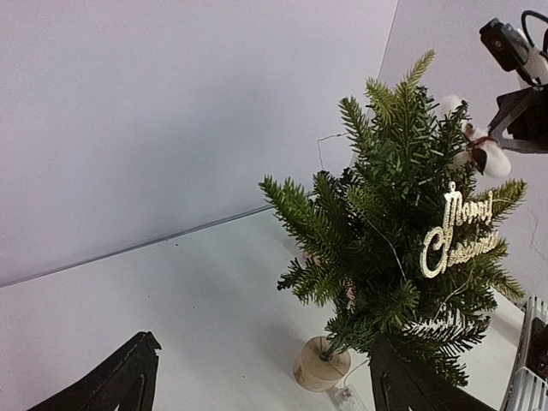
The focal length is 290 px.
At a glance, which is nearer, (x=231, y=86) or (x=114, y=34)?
(x=114, y=34)

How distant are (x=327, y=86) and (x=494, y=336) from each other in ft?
2.369

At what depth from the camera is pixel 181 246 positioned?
0.568 m

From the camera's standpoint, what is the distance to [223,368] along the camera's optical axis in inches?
14.53

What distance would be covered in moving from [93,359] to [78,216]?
24.6 cm

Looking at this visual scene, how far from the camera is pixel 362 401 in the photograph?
0.351m

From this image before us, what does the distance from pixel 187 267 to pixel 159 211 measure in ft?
0.417

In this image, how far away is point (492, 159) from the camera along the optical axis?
0.630 feet

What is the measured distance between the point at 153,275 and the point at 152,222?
0.120m

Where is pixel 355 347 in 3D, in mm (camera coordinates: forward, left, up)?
(216, -75, -122)

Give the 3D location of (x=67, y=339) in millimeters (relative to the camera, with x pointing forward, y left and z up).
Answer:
(335, 300, -209)

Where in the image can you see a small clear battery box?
[347, 397]

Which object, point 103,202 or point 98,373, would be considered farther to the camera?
point 103,202

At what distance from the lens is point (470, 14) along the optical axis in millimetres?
527

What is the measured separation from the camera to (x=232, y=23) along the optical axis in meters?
0.436

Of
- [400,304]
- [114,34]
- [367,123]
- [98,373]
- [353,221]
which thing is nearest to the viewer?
[98,373]

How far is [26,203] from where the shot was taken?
364 mm

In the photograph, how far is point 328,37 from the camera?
0.584 metres
